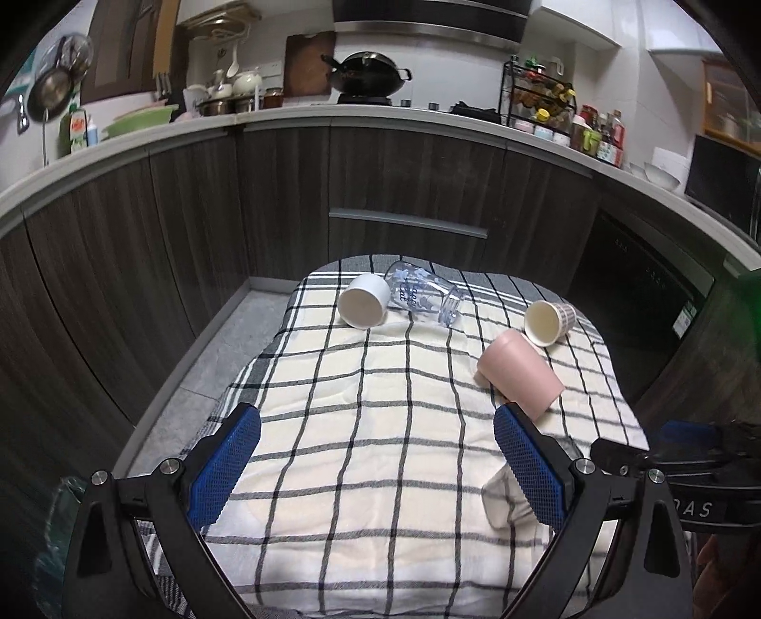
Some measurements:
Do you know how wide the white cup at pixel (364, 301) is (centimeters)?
6.8cm.
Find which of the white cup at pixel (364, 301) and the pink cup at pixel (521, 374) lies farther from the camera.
The white cup.
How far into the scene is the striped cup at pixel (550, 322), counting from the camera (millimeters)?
408mm.
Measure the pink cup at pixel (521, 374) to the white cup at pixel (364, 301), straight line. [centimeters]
22.8cm.
